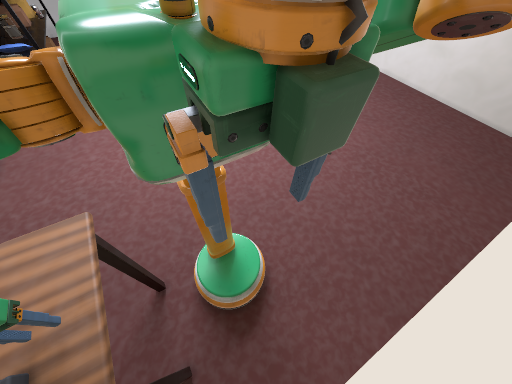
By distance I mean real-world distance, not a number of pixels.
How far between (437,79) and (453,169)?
4.796 ft

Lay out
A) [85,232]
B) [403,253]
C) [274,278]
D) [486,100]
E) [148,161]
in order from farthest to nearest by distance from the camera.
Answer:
[486,100] → [403,253] → [274,278] → [85,232] → [148,161]

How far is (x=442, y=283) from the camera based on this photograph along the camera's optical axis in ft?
4.203

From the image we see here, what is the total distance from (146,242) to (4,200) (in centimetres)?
120.2

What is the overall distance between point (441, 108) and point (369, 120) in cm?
106.2

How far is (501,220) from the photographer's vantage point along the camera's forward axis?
5.171ft

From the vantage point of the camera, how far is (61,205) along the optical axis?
1.520 metres

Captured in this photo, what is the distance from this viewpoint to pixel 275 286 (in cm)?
123.7

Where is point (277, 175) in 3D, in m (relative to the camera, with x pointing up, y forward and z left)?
(0.145, 1.772, -0.189)

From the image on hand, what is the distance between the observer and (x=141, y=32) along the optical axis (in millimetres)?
189

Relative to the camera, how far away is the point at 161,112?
0.223 m

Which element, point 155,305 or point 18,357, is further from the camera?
point 155,305

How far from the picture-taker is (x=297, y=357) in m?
1.040

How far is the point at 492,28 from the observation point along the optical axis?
14.9cm

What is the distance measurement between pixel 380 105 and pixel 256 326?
277.1 cm

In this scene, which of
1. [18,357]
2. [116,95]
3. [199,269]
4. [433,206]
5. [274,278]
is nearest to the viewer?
[116,95]

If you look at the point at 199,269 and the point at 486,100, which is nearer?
the point at 199,269

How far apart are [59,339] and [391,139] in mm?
2652

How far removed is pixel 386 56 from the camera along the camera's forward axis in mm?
2952

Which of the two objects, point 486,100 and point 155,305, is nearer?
point 155,305

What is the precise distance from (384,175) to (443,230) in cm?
58.7

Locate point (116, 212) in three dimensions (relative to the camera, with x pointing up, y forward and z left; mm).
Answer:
(-152, 1501, 1036)

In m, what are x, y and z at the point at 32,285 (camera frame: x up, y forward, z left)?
(-0.229, 0.496, 0.548)
